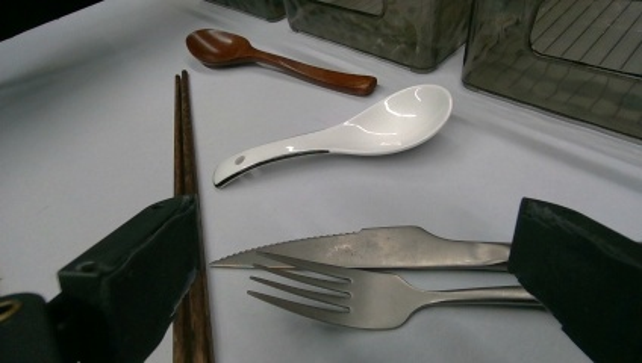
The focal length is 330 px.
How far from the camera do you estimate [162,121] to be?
241 mm

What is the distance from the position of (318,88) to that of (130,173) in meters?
0.135

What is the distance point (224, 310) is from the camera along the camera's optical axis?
0.138 meters

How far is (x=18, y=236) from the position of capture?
7.51 inches

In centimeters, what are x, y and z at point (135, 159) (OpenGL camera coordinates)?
(-12.3, 1.5, -21.8)

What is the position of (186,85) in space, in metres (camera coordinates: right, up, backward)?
(-0.107, 0.077, -0.263)

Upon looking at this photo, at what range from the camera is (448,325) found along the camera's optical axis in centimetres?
11.8

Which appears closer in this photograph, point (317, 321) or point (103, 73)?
point (317, 321)

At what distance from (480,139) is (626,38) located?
0.117m

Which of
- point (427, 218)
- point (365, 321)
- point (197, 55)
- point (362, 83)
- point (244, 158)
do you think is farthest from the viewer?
point (197, 55)

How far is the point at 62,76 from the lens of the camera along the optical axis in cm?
32.8

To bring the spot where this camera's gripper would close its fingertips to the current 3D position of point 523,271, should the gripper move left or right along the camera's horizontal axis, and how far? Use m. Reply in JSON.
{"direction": "right", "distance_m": 0.039}

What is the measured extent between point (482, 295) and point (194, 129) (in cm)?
19.7

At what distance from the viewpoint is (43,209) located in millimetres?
202

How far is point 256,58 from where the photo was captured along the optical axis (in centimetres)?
25.7

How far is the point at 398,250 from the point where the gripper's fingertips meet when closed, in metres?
0.043

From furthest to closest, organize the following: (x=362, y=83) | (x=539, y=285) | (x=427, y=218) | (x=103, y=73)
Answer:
(x=103, y=73) > (x=362, y=83) > (x=427, y=218) > (x=539, y=285)

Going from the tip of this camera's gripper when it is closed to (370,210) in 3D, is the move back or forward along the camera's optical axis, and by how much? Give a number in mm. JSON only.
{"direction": "forward", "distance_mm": 44}

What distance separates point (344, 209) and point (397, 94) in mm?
74

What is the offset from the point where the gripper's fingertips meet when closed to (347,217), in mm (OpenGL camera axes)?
(4, -10, -45)

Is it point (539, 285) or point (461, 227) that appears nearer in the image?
point (539, 285)

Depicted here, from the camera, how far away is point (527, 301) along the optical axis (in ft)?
0.382

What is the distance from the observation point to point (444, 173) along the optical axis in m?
0.164

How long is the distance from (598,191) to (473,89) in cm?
8.8

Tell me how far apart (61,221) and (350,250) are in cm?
17.3

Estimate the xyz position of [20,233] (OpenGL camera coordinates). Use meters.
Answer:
(-0.177, -0.031, -0.192)

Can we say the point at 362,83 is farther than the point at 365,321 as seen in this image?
Yes
